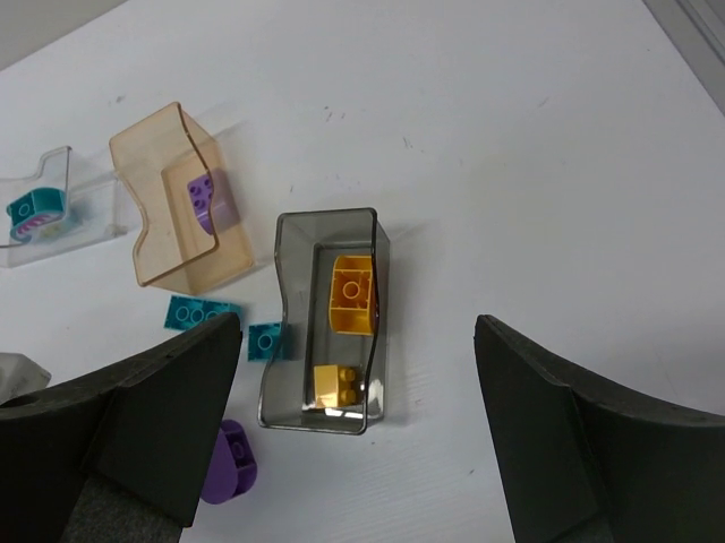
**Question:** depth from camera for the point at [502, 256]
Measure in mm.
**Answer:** Around 358 millimetres.

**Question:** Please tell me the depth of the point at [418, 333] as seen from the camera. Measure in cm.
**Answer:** Looks like 36.1 centimetres.

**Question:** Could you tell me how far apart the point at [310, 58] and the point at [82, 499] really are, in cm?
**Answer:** Somewhere around 46.7 centimetres.

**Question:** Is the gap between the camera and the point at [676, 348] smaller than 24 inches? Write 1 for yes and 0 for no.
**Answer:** 1

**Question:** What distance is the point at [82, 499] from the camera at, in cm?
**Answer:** About 7.1 centimetres from the camera.

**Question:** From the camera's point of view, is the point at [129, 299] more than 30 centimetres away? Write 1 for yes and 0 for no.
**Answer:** 1

